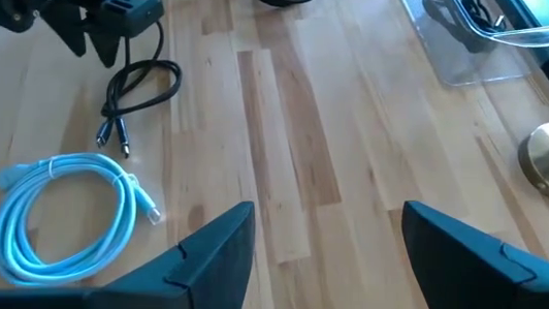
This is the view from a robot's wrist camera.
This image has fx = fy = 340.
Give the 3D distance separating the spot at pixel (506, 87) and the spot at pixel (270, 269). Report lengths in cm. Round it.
I get 38 cm.
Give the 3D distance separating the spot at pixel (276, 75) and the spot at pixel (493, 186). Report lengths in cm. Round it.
I get 29 cm.
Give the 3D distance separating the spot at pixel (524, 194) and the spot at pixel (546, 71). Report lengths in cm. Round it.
I get 20 cm.
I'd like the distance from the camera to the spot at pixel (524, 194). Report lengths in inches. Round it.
14 in or so.
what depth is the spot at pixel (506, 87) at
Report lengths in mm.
It's about 416 mm away.
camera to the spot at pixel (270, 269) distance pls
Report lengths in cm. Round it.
I'd estimate 33 cm.
